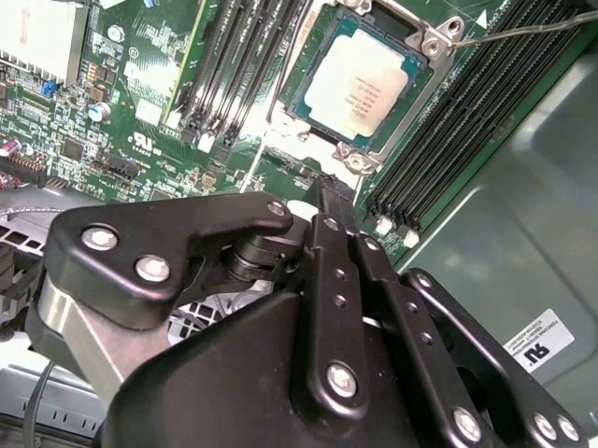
distance camera the surface at [136, 130]
=> 21.6 centimetres.
how far away is the cpu located at [366, 83] from the camera in this shot
=> 18.7 centimetres.
camera to the lever located at [532, 30] distance pls
=> 17.3 centimetres.
Distance from camera: which is greater, the surface at [557, 304] or the surface at [251, 215]?
=> The surface at [557, 304].
Which is the closer of the two, the surface at [411, 315] or the surface at [113, 287]?
=> The surface at [113, 287].
Guess how far the surface at [361, 274] is from the lens.
=> 11.3 centimetres.
